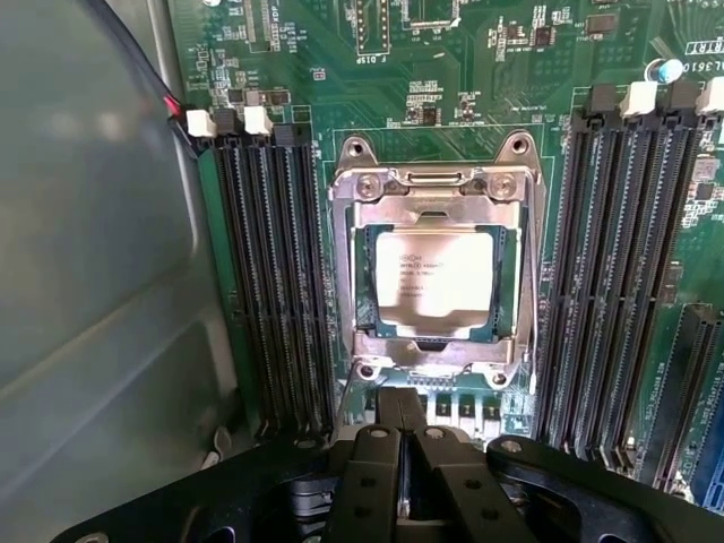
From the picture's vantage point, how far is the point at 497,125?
148 millimetres

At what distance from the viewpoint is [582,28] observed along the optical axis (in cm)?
13.3

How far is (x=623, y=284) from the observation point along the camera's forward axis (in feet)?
0.520

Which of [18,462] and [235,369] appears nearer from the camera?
[18,462]

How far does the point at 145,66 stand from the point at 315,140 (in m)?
0.059

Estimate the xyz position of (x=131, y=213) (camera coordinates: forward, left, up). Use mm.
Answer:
(141, 73, 20)

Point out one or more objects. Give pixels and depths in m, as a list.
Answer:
- grey case wall (91, 283): 0.126 m
- cpu (433, 281): 0.166 m

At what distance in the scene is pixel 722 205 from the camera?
146 millimetres

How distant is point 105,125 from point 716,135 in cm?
18.7

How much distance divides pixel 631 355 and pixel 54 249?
194 millimetres

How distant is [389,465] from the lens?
0.301ft

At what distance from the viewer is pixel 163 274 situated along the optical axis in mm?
159

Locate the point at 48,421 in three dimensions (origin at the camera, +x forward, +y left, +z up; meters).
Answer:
(0.113, 0.080, -0.037)

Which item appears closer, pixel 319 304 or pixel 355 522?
pixel 355 522

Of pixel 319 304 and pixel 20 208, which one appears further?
pixel 319 304

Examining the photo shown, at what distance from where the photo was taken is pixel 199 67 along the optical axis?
158 millimetres

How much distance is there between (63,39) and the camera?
114mm

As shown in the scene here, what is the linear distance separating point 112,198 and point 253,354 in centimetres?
9.5
